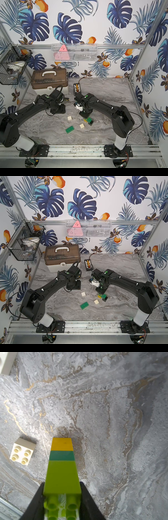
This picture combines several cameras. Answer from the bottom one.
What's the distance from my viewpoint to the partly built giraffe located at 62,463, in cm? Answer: approximately 9.9 cm
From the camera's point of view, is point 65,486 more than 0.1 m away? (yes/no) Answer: no
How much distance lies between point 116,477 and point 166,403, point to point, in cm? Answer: approximately 14.5 cm
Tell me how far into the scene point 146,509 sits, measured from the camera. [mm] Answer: approximately 290 mm
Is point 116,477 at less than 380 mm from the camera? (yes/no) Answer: yes
